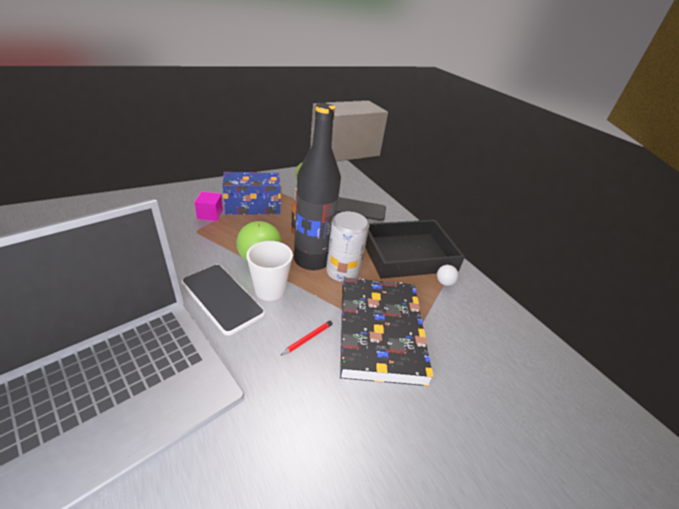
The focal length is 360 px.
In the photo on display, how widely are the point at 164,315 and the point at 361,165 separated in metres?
2.318

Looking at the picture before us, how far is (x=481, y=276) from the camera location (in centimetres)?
75.4

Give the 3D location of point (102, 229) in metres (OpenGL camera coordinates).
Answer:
(-0.300, 0.032, -0.458)

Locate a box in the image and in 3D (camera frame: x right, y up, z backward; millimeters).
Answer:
(251,192), at (-194, 136, -801)

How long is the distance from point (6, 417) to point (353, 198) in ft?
2.476

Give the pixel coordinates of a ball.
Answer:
(447,275)

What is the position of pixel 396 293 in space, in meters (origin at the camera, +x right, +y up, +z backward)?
(0.103, -0.069, -0.652)

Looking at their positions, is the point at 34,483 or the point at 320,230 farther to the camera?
the point at 320,230

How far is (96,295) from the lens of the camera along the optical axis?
1.613ft

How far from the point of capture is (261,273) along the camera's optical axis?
1.916 ft

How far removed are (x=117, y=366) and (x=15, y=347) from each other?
4.60 inches

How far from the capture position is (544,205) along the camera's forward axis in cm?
253.0

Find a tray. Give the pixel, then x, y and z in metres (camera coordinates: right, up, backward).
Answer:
[411,247], at (0.159, 0.016, -0.802)

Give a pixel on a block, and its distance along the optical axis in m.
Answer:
[209, 206], 0.777 m

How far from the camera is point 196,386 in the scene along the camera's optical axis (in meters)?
0.484

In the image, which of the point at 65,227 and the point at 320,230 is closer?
the point at 65,227

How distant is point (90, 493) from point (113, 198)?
0.634 metres

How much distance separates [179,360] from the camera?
0.512 meters

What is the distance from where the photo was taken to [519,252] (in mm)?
2043

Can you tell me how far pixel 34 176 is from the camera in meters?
2.089

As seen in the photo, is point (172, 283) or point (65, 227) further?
point (172, 283)
